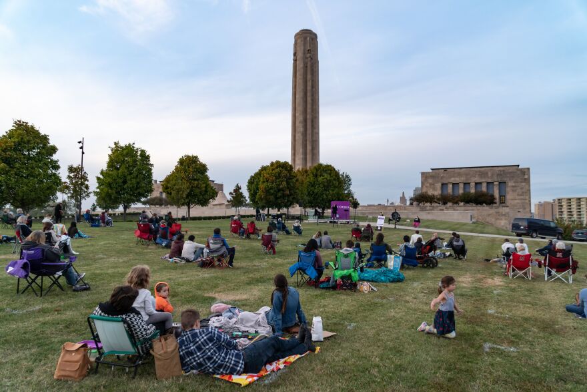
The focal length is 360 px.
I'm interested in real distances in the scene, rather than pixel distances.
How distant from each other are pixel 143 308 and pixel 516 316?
285 inches

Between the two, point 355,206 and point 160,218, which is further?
point 355,206

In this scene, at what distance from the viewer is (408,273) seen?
12.3m

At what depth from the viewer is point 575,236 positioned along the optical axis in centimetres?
3278

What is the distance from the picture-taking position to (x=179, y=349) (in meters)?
4.77

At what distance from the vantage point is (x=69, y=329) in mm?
6230

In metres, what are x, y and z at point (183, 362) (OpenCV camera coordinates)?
(-1.44, 2.18, 4.76)

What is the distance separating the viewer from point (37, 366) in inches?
192

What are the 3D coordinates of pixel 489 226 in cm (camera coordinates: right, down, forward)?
(2950, 451, 5462)

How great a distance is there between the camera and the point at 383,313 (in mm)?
7566

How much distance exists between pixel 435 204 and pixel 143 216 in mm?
64950

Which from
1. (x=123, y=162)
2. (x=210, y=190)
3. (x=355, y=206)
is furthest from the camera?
(x=355, y=206)

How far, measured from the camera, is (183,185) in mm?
45531

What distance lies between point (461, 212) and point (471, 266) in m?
52.1

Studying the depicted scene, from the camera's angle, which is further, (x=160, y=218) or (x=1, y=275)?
(x=160, y=218)

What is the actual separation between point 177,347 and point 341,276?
5804 millimetres

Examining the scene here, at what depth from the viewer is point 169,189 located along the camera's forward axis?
4891 cm

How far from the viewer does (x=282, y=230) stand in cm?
2562

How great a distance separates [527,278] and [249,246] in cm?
1181

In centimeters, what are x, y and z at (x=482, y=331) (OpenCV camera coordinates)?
(346, 247, 665)

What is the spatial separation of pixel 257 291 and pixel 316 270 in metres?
1.71

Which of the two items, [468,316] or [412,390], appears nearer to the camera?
[412,390]

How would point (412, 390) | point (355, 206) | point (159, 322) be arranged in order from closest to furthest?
point (412, 390) < point (159, 322) < point (355, 206)
